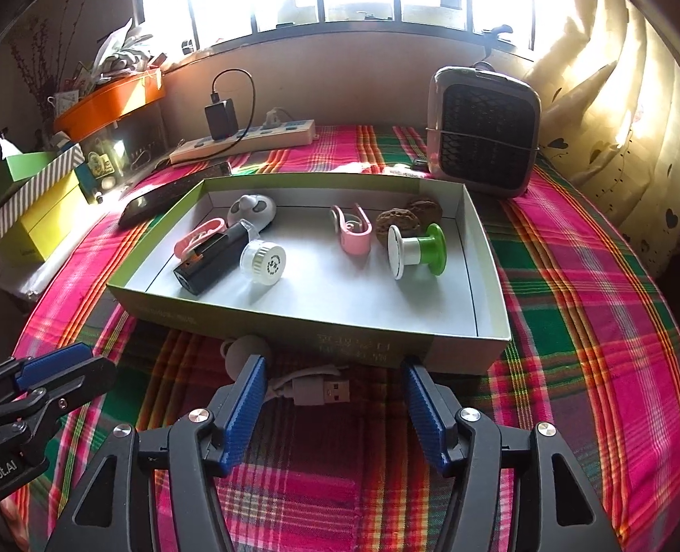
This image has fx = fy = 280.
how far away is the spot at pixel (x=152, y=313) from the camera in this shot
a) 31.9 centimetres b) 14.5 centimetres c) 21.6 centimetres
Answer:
b) 14.5 centimetres
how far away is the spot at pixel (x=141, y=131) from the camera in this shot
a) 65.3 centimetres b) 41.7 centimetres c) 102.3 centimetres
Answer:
b) 41.7 centimetres
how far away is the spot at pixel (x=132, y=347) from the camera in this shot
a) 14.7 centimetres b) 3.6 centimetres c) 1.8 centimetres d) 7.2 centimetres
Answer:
a) 14.7 centimetres
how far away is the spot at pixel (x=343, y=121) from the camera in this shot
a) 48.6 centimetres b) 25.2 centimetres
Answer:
a) 48.6 centimetres
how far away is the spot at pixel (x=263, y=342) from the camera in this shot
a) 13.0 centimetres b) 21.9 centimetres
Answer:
a) 13.0 centimetres
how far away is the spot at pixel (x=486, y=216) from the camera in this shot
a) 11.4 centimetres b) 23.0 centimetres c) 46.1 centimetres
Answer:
b) 23.0 centimetres
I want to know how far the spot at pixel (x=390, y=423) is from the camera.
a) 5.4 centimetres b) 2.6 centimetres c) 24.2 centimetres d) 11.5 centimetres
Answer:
d) 11.5 centimetres
